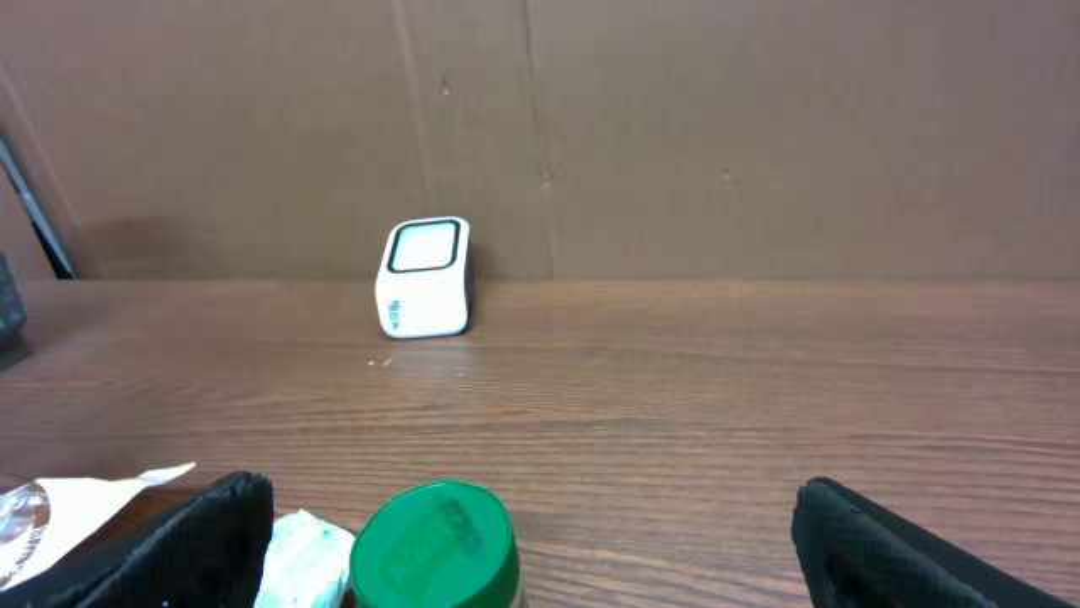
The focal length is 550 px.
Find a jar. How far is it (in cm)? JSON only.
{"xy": [432, 559], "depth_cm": 21.1}
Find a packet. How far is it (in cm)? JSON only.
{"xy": [54, 509], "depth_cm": 33.0}
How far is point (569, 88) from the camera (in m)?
0.56
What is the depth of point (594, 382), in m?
0.45
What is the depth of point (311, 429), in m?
0.43
